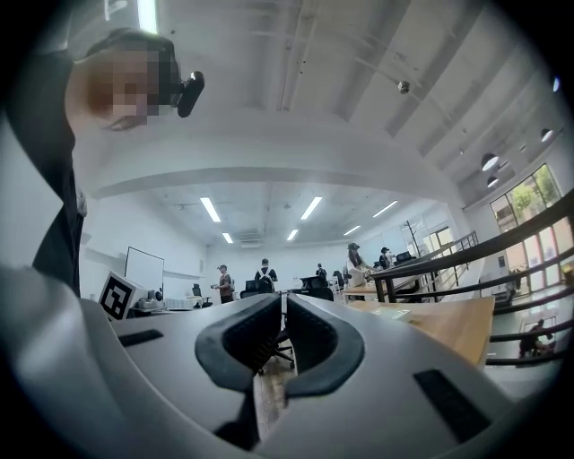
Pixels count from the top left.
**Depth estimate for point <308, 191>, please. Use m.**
That's 4.211 m.

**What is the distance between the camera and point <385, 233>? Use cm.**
It's roughly 533.7 cm from the lens.

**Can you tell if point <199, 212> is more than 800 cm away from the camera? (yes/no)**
No.

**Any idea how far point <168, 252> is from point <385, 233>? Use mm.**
Estimated: 8539 mm.

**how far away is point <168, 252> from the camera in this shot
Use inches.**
Point <168, 252> sits about 140.7 in away.

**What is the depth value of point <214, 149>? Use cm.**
Depth: 130.1 cm.

